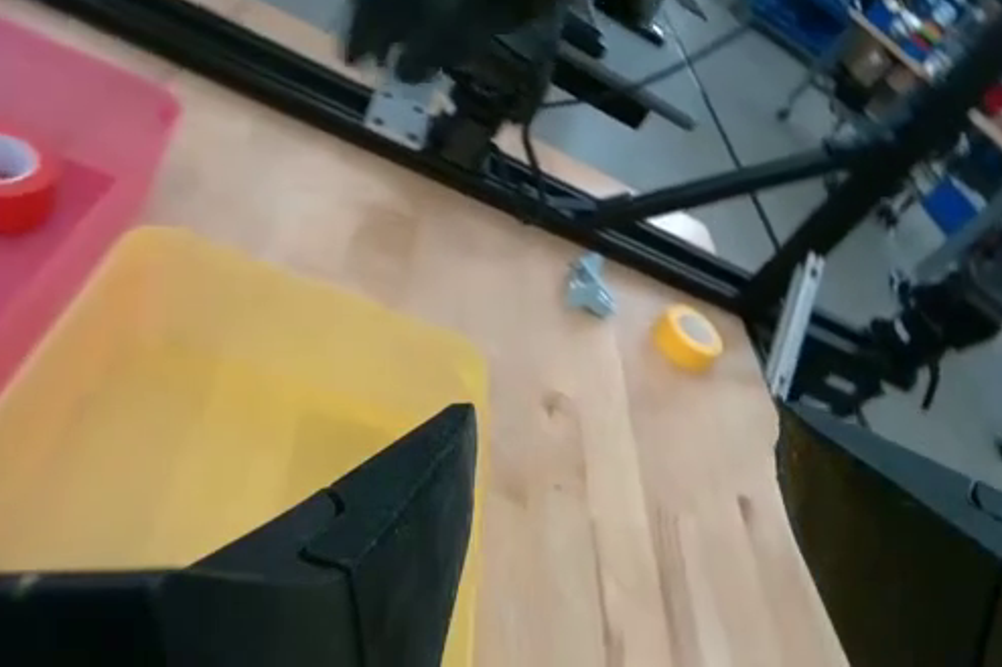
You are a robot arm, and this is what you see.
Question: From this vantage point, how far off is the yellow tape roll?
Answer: 23 inches

